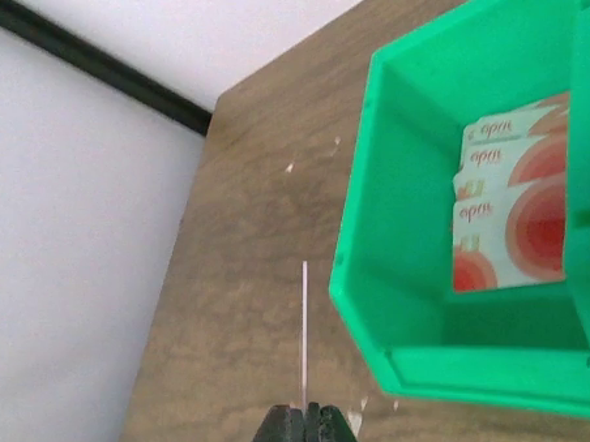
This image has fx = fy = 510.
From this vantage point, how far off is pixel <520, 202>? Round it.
26 cm

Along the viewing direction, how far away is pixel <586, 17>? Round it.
19 cm

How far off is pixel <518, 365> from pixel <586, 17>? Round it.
13 cm

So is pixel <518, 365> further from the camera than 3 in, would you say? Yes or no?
Yes

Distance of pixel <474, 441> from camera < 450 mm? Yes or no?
Yes

